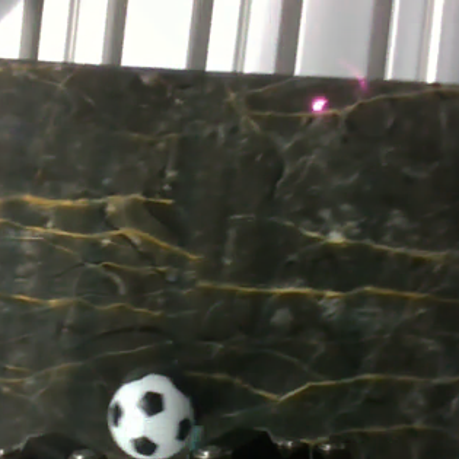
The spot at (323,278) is 0 cm above the tabletop.
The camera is 30 cm above the tabletop.
